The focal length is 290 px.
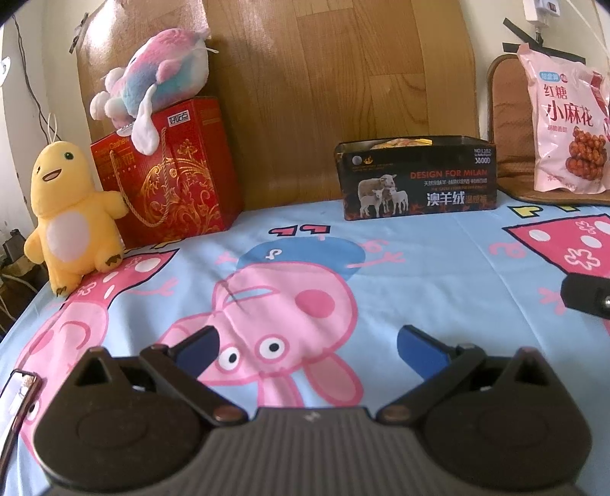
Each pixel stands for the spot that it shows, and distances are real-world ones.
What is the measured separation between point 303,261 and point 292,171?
0.764 feet

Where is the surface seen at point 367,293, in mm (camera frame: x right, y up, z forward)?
(40, -23, 202)

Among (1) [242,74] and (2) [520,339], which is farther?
(1) [242,74]

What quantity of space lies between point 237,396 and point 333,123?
1.271ft

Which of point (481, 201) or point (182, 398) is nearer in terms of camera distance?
point (182, 398)

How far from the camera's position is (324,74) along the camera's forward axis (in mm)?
351

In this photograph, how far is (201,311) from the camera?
0.215 m

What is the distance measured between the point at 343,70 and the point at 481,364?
16.16 inches

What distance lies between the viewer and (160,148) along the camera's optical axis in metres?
0.320

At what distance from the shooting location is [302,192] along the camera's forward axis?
1.472 ft

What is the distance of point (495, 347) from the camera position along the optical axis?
13.3 cm

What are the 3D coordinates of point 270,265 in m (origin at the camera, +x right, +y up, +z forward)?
(-0.038, -0.003, 0.264)

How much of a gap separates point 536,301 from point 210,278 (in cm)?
27.4

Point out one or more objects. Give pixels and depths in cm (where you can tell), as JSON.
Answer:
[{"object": "red gift bag", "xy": [172, 176], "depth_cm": 34.2}, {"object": "yellow plush", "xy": [69, 214]}, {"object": "pastel plush", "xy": [156, 80], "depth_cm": 25.3}, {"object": "wooden board", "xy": [332, 88], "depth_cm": 36.2}, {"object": "black box", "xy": [418, 185], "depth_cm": 29.6}, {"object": "pink snack bag", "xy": [568, 126]}]

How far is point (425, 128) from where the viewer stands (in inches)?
15.00

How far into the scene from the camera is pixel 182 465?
4.1 centimetres

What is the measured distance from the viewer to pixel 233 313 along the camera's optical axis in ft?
0.683

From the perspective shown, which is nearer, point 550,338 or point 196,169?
point 550,338
